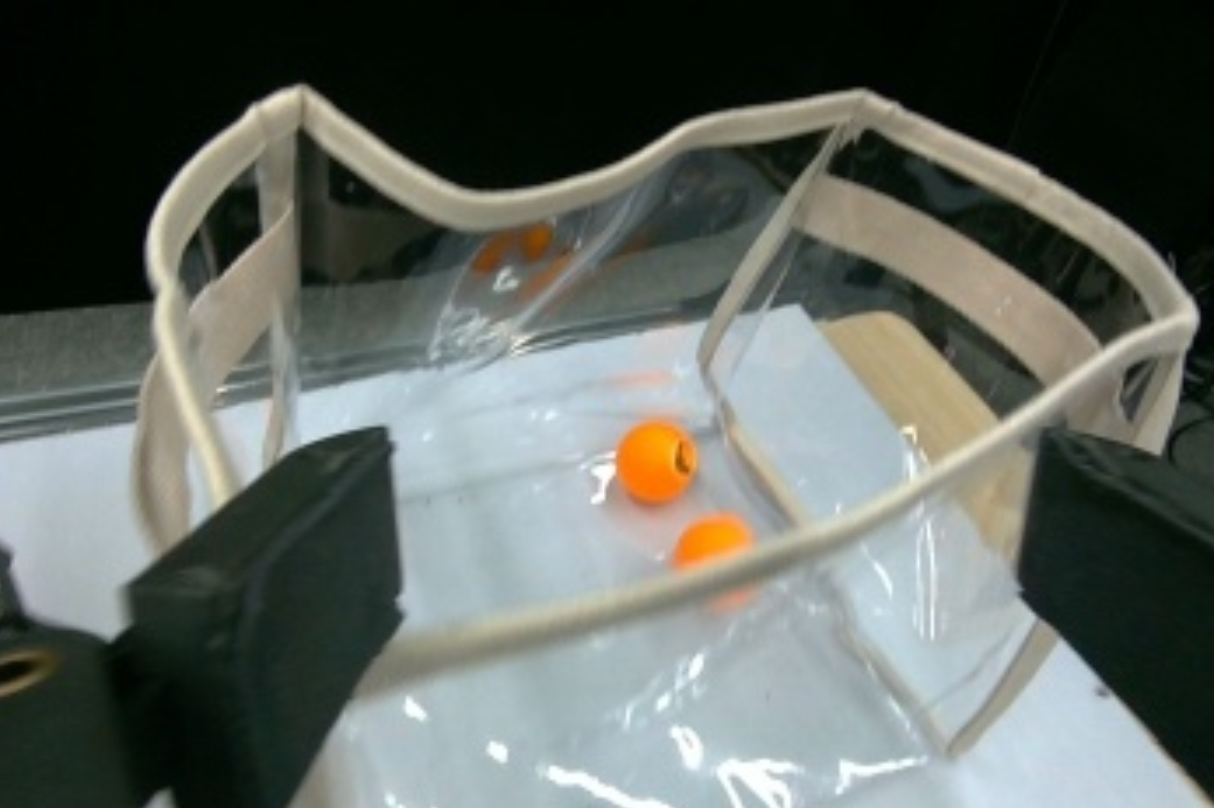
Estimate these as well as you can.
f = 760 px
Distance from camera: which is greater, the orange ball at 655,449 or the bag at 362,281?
The orange ball.
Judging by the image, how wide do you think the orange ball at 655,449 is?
Around 38mm.
